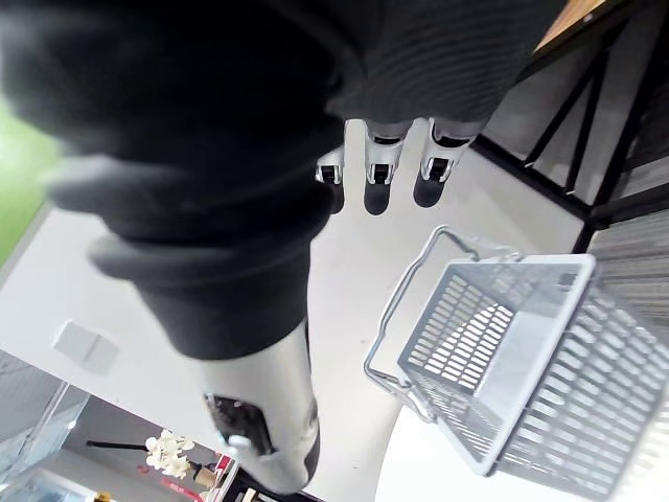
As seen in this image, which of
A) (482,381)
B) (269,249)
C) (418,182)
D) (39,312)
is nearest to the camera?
(269,249)

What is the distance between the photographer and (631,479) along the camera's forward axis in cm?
34.6

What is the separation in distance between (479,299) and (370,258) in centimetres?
33.9

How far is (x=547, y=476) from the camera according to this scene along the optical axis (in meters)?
0.335

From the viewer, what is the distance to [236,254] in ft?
0.206

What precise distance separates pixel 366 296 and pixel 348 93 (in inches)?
34.26

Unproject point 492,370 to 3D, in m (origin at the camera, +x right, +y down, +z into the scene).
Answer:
(0.343, 0.221, 0.650)

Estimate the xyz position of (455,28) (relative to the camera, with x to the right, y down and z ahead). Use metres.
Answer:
(0.024, -0.044, 0.059)

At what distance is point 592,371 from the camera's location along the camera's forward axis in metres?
0.348

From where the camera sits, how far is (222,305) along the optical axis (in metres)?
0.070

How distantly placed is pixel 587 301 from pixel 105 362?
978 mm

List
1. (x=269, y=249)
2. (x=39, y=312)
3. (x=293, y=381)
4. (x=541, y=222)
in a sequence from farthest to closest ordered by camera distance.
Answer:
(x=541, y=222), (x=39, y=312), (x=293, y=381), (x=269, y=249)

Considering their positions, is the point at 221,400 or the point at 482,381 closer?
the point at 221,400

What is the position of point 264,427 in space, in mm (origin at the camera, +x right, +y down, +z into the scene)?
(-17, 46, 89)

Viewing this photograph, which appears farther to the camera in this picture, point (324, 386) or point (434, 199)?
point (324, 386)

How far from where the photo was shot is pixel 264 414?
87 mm

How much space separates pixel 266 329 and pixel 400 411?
0.928 meters

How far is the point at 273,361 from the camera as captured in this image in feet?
0.263

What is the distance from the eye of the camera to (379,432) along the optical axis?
87.3 cm

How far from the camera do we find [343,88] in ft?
0.202

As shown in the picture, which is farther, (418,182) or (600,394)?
(600,394)

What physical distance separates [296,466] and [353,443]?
877 mm

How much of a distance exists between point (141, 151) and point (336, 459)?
97.8 cm
